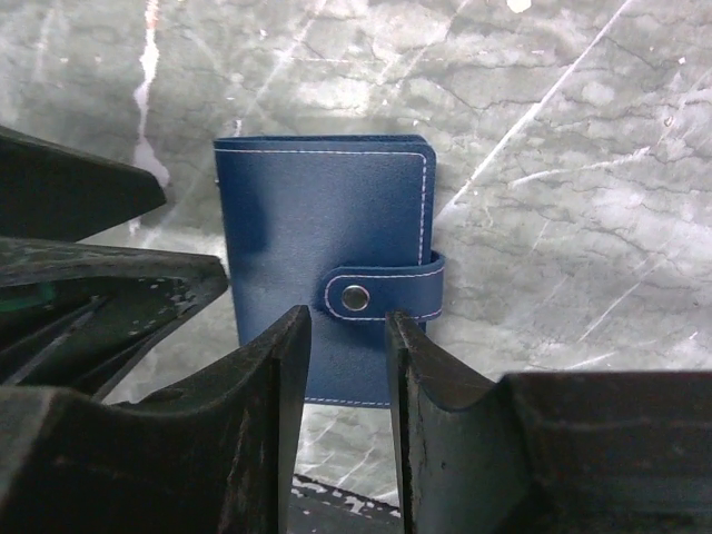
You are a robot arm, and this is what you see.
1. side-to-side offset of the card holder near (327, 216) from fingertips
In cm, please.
left: 0.9
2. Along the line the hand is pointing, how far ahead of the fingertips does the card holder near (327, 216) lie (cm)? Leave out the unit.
2.5
